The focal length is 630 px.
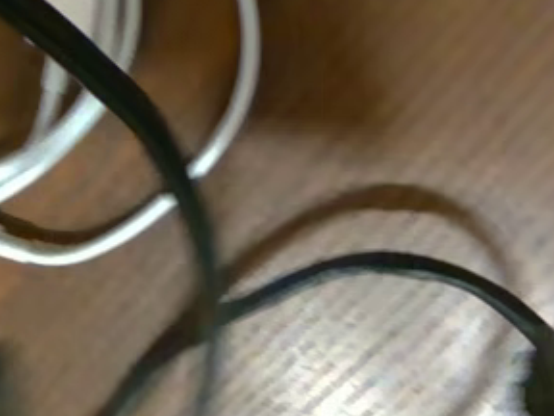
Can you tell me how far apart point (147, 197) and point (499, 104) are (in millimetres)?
77

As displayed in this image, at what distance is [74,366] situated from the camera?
0.151m

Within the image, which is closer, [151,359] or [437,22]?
[437,22]

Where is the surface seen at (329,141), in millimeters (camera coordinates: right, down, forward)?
(11, -14, 132)

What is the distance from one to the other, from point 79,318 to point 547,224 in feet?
0.351

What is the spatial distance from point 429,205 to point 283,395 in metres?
0.057

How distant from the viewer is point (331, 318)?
14.4 cm

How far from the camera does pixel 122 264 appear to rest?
0.142 meters

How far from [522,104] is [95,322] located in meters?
0.106

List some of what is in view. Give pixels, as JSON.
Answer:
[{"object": "white cable", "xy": [29, 122]}, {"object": "black strand", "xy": [116, 93]}]

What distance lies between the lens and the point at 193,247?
0.460 ft

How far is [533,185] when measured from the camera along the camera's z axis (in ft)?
0.435

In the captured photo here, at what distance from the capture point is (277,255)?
140 mm

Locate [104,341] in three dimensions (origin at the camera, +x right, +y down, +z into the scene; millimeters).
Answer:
(-41, 32, 148)

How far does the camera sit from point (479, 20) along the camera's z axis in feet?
0.404

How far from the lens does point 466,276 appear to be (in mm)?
138
